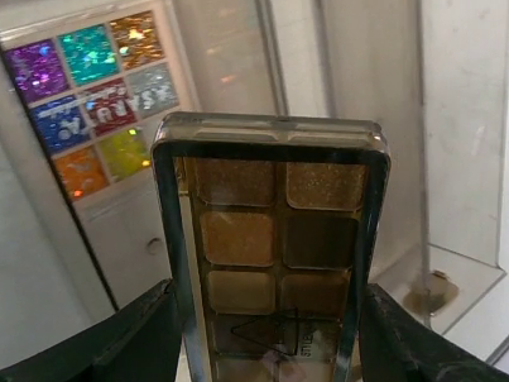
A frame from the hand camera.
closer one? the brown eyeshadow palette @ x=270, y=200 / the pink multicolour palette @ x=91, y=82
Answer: the brown eyeshadow palette
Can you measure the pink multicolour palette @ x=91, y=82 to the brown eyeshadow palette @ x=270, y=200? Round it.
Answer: about 4 inches
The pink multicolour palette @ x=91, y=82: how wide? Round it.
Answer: about 2 inches
